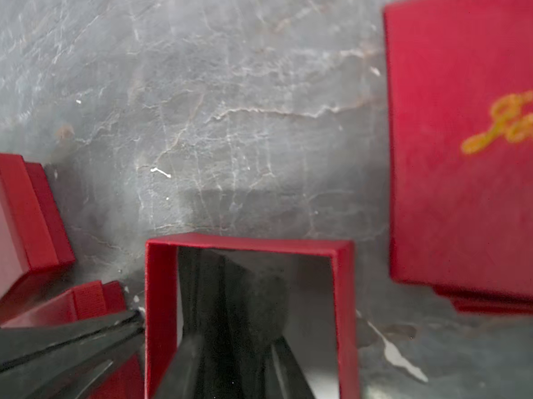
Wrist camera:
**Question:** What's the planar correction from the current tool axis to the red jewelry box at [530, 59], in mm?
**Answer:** 79mm to the right / 77mm up

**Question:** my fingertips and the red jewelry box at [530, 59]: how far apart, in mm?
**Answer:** ~113mm

